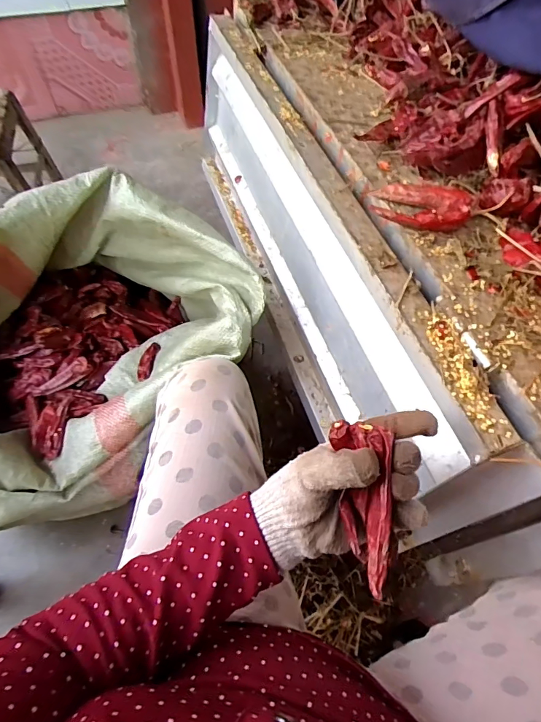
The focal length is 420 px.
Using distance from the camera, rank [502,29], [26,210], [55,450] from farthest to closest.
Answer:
[55,450] > [26,210] > [502,29]

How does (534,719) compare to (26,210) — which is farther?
(26,210)

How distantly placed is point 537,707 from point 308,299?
0.518 metres

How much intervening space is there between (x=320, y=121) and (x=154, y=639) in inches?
24.71

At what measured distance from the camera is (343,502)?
1.037 ft

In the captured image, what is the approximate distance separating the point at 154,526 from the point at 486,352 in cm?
37.4

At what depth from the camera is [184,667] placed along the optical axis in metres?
0.329

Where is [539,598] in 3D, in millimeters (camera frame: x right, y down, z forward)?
(274, 241, 426)

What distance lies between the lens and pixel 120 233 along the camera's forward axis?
0.770 m

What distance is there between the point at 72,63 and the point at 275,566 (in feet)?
6.617

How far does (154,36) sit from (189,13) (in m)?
0.237

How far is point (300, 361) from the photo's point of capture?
703 mm

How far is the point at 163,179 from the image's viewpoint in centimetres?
153.9

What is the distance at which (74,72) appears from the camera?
5.485 feet

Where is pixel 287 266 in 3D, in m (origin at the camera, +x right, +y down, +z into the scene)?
(0.029, -0.162, 0.721)

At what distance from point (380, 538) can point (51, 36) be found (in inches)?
78.56

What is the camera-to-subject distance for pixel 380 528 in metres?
0.293

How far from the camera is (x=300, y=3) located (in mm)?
744

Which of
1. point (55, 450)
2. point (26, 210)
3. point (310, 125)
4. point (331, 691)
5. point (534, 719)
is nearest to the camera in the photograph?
point (331, 691)

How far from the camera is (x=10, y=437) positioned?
30.93 inches

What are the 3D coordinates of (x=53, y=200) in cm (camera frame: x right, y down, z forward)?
(-34.5, -25.6, 66.7)

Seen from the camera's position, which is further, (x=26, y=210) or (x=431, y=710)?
(x=26, y=210)

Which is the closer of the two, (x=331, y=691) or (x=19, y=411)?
(x=331, y=691)
